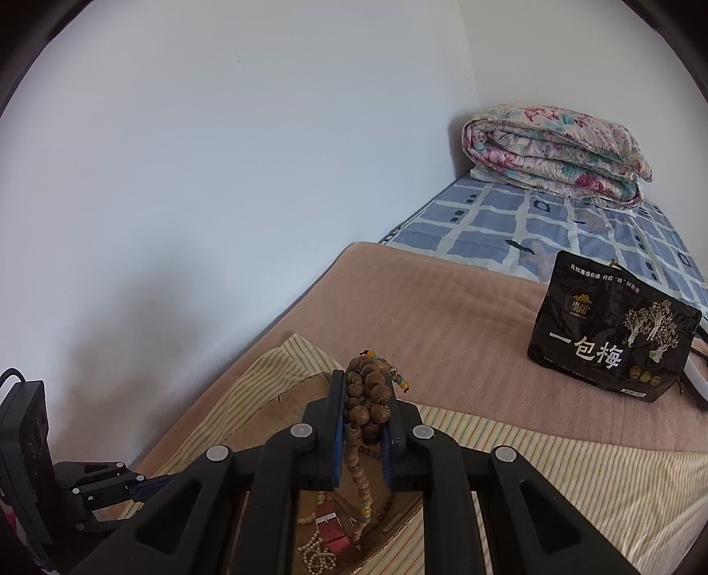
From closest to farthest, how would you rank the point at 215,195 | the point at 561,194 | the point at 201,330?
the point at 215,195
the point at 201,330
the point at 561,194

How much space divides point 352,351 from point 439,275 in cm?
21.0

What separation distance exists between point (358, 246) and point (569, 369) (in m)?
0.447

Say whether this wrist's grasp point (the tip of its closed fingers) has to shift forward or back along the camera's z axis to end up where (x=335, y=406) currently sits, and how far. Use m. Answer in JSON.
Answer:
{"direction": "back", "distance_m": 0.042}

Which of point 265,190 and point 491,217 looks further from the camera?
point 491,217

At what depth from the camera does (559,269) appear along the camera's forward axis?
23.6 cm

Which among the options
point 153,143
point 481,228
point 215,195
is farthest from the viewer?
point 481,228

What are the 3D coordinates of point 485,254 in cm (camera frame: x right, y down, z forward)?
(26.3, -10.8, 50.7)

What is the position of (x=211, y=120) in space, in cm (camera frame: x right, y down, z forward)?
(-19.6, -25.3, 26.4)

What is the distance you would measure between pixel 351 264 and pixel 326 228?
87 millimetres

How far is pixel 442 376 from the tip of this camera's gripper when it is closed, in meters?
0.225

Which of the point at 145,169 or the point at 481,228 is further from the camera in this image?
the point at 481,228

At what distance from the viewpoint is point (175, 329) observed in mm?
326

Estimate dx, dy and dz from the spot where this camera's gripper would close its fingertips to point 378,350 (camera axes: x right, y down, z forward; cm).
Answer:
(2.9, 2.3, 24.3)

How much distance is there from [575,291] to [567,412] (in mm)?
143

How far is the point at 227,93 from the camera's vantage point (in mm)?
260

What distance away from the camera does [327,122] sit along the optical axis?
414 mm

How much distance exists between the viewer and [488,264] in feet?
1.573

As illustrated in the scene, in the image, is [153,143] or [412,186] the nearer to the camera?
[153,143]

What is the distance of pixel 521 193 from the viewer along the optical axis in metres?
0.736

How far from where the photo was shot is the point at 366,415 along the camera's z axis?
0.086 meters

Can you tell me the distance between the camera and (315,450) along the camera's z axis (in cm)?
7.1

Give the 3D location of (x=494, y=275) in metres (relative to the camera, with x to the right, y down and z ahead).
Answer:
(0.243, -0.056, 0.433)

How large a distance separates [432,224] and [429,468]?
2.203ft

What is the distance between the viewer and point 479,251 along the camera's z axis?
0.521 meters

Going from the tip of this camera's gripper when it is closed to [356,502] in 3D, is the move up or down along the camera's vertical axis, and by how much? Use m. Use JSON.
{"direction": "down", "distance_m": 0.156}

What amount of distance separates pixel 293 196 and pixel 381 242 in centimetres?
27.0
